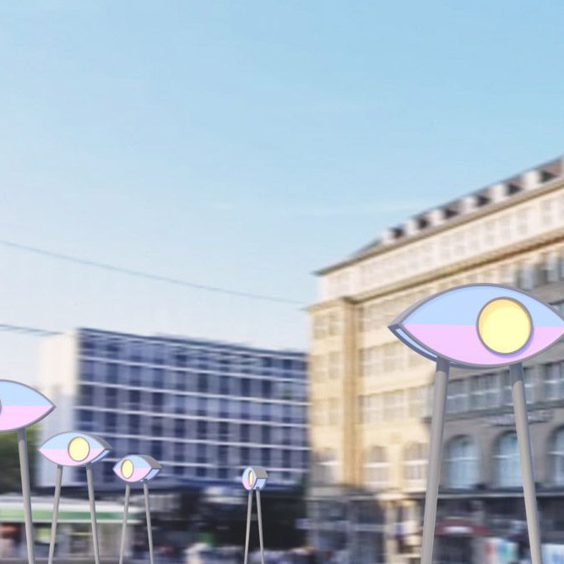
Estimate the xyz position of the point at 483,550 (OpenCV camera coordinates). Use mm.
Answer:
(7925, 10589, 51506)

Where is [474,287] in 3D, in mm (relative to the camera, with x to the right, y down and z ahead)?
(2166, 61, 14726)

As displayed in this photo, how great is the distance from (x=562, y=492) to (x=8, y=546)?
29.3 metres

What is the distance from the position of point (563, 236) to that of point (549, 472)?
13.5 m

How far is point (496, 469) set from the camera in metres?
79.3

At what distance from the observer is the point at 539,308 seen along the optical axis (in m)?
14.8

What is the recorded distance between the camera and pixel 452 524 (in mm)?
51159

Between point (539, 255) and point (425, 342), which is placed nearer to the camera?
point (425, 342)

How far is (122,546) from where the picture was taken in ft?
124

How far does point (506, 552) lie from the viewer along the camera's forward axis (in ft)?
161

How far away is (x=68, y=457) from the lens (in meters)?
30.1

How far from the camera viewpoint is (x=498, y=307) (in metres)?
14.7

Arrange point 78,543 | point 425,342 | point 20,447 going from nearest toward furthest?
point 425,342 < point 20,447 < point 78,543

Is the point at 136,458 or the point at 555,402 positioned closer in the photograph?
the point at 136,458

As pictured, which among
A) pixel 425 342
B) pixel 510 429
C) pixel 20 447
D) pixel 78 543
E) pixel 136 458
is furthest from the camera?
pixel 510 429

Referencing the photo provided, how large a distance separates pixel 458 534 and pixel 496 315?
1449 inches

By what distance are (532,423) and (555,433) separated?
1.69 meters

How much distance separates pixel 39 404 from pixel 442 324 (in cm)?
904

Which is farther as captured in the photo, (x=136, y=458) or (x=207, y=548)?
(x=207, y=548)

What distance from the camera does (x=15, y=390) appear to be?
21301 millimetres

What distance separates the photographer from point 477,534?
4991 cm

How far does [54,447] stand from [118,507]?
40.3m

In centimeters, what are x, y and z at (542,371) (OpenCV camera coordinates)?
(1514, 518, 7606)
